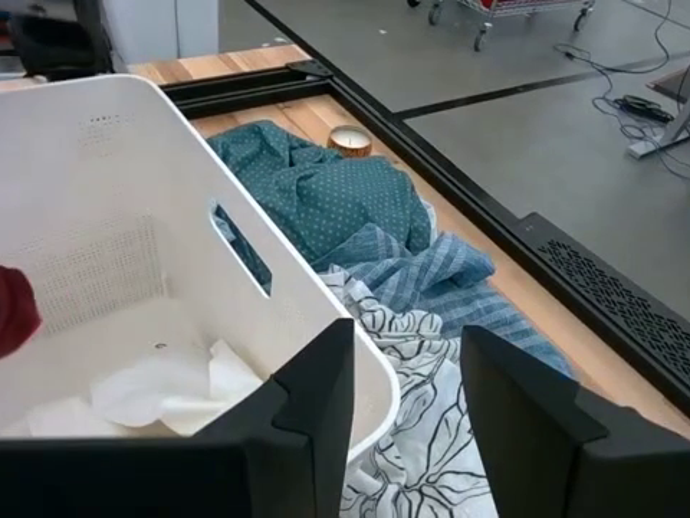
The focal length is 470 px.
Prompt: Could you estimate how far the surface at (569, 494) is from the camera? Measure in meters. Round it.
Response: 0.06 m

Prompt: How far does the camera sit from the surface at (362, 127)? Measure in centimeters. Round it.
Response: 73 cm

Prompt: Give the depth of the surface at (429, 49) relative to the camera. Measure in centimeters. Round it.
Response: 286 cm

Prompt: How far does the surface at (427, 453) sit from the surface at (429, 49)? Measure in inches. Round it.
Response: 117 in

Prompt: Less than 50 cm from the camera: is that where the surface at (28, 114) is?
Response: yep

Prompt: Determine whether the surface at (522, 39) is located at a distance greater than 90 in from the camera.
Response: yep

